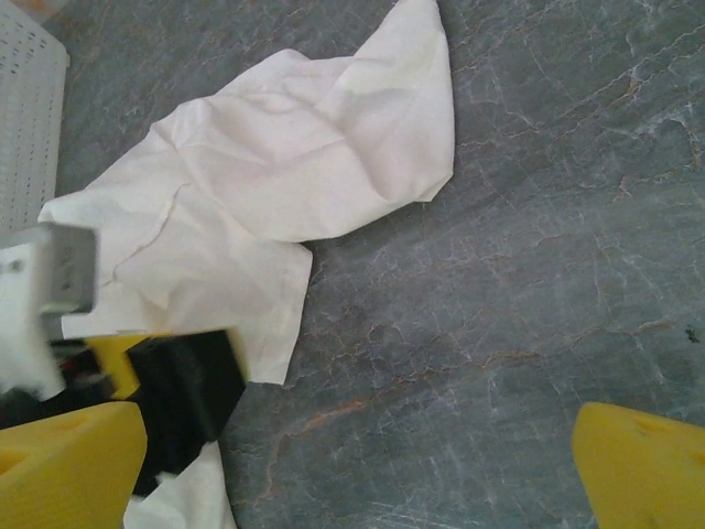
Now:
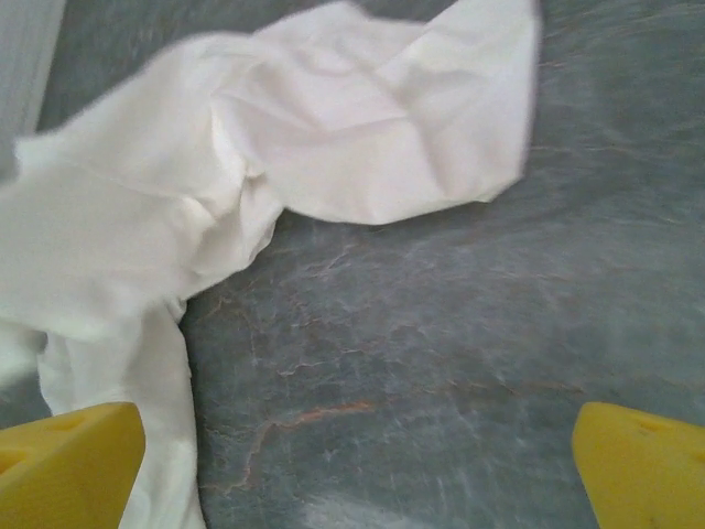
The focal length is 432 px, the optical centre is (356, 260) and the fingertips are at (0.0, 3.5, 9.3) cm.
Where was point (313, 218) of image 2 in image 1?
[280, 241]
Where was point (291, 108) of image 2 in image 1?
[249, 151]
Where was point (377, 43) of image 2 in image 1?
[316, 81]
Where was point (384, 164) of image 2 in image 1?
[331, 184]
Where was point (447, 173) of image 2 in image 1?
[387, 182]
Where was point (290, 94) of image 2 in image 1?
[246, 137]
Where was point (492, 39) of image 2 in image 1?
[410, 57]
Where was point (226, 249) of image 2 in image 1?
[216, 285]
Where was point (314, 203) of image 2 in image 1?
[276, 228]
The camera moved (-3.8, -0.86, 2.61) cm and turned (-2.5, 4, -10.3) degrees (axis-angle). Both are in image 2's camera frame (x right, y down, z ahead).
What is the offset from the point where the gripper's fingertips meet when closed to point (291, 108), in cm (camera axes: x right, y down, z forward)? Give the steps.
In image 1: (249, 151)
Lens distortion: small
Corrected for the turn = (249, 151) rotated by (2.5, -4, 10.3) degrees = (239, 108)
Shift in x = 239 - 291 = -52 px
Pixels from centre = 239 - 356 = -117 px
Depth = (focal length · move right - pixels from centre · move ahead) / shift = (432 · (-3.8) - (-117) · 2.61) / (-52) = (-1641.6 - (-305.37)) / (-52) = -1336.23 / (-52) = 25.7 cm
Right of the camera = (x - centre x) · depth / focal length = (291 - 356) · 25.7 / 432 = -3.9 cm
Down from the camera = (y - centre y) · depth / focal length = (108 - 260) · 25.7 / 432 = -9.0 cm
From the fingertips = (right, down, depth) - fingertips = (-3.9, -9.0, 25.7) - (0.0, 3.5, 9.3) = (-3.9, -12.5, 16.4) cm
Between the fingers? no
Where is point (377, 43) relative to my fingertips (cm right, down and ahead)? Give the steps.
In image 1: (316, 81)
Lens distortion: small
Corrected for the turn = (316, 81) rotated by (2.5, -4, 10.3) degrees = (320, 50)
Shift in x = 320 - 377 = -57 px
Pixels from centre = 320 - 356 = -36 px
Depth = (focal length · move right - pixels from centre · move ahead) / shift = (432 · (-3.8) - (-36) · 2.61) / (-57) = (-1641.6 - (-93.96)) / (-57) = -1547.64 / (-57) = 27.2 cm
Right of the camera = (x - centre x) · depth / focal length = (377 - 356) · 27.2 / 432 = 1.3 cm
Down from the camera = (y - centre y) · depth / focal length = (43 - 260) · 27.2 / 432 = -13.7 cm
From the fingertips = (right, down, depth) - fingertips = (1.3, -13.7, 27.2) - (0.0, 3.5, 9.3) = (1.3, -17.2, 17.9) cm
Between the fingers? no
